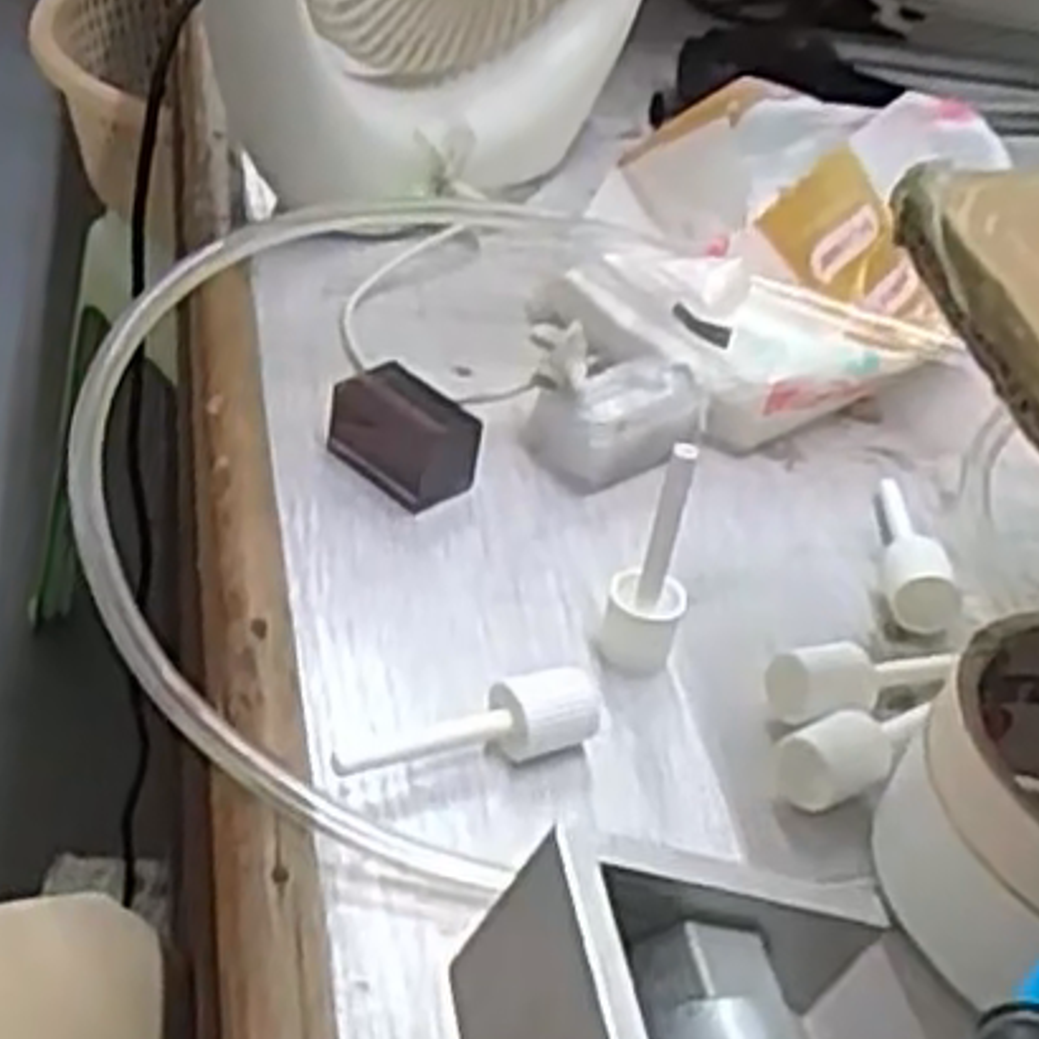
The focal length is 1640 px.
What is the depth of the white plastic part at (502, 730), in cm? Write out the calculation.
Opposite edges: (339, 779), (599, 692)
Actual span ≈ 6.4 cm
Span in the image = √((599 - 339)² + (779 - 692)²) = 274 px
Depth = focal length · actual span / span in the image = 1640 · 6.4 / 274 = 38.3 cm
